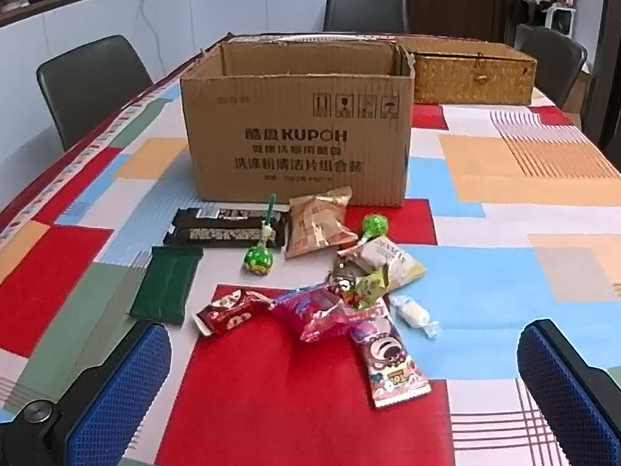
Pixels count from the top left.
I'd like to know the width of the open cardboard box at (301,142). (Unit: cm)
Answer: 22.5 centimeters.
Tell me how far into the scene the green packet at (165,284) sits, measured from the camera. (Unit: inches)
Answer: 13.3 inches.
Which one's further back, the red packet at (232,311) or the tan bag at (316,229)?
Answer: The tan bag.
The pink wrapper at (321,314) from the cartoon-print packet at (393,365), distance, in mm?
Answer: 62 millimeters.
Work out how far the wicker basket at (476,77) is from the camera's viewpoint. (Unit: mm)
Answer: 716 millimeters.
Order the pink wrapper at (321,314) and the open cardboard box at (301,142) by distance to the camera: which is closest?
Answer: The pink wrapper.
